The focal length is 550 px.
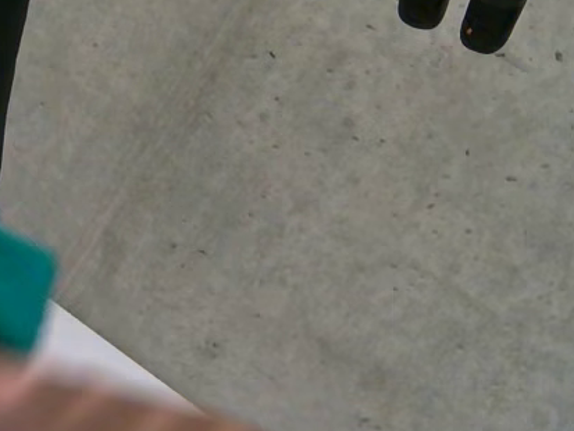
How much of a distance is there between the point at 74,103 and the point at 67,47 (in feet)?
0.25

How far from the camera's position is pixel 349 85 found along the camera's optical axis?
0.67 m

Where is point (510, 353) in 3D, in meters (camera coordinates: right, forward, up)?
(0.258, 0.661, -0.159)

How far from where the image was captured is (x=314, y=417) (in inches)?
27.14

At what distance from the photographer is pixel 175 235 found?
69.9 centimetres

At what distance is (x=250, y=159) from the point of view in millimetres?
684

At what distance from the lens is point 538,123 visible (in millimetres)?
645

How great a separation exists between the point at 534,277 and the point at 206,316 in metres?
0.39

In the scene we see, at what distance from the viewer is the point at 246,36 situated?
0.68 m

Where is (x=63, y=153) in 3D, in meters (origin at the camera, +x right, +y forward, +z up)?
(-0.299, 0.711, 0.083)

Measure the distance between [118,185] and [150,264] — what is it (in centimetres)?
11.1

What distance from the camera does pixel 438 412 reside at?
0.67 meters

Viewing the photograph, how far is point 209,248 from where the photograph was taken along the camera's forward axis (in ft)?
2.28

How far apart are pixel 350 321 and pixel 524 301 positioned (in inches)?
7.92

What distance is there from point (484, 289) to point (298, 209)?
0.24 metres

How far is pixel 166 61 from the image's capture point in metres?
0.69

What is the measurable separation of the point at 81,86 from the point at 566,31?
60.4cm

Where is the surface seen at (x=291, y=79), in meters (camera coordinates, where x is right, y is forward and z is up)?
(0.005, 0.674, 0.169)
